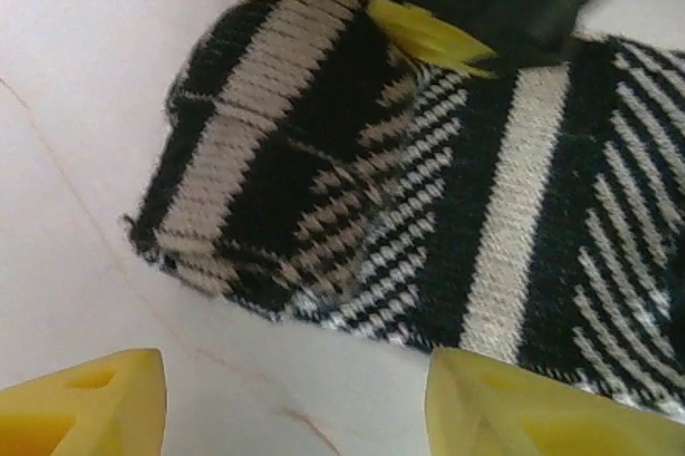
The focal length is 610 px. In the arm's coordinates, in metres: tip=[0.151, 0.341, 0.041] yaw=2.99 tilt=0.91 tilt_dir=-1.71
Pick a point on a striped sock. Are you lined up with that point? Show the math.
Striped sock: at (492, 212)
Spot straight below the gripper: (297, 397)
Error right in the picture ≈ 0.039 m
Error up in the picture ≈ 0.034 m
Picture right, in the arm's axes = (cos(yaw), sin(yaw)) = (cos(2.99), sin(2.99)) = (-0.989, 0.151)
Picture up, in the arm's axes = (-sin(yaw), cos(yaw)) = (-0.151, -0.989)
Move = error right · picture right + error up · picture up = 0.039 · (-0.989, 0.151) + 0.034 · (-0.151, -0.989) = (-0.044, -0.028) m
Goal = tip + move = (0.151, 0.341) + (-0.044, -0.028) = (0.107, 0.313) m
Length of the move = √((-0.044)² + (-0.028)²) = 0.052 m
Lined up (within 0.02 m)? 0.052 ≥ 0.02, so no
